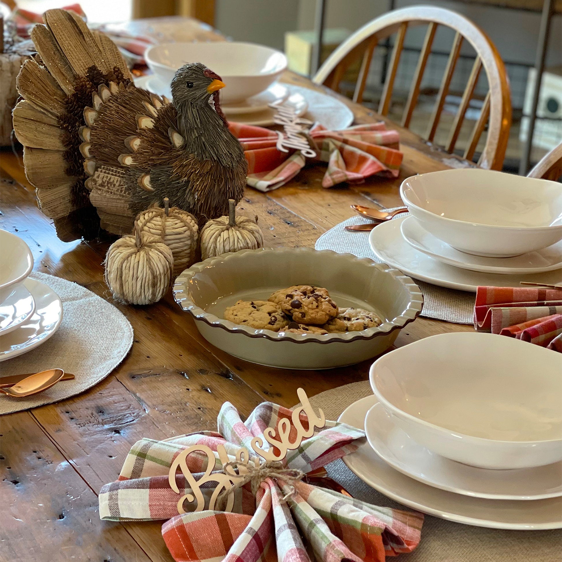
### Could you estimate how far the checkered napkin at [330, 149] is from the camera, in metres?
Roughly 1.566 metres from the viewpoint.

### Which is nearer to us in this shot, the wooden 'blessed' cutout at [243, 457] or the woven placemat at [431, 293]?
the wooden 'blessed' cutout

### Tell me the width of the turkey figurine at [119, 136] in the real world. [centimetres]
Roughly 28.4 centimetres.

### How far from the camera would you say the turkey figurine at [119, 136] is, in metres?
Estimated at 1.233 metres.

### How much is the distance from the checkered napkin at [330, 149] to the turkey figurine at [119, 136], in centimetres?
It's about 41.8 centimetres.

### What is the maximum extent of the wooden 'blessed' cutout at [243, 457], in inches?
Around 5.4 inches long.

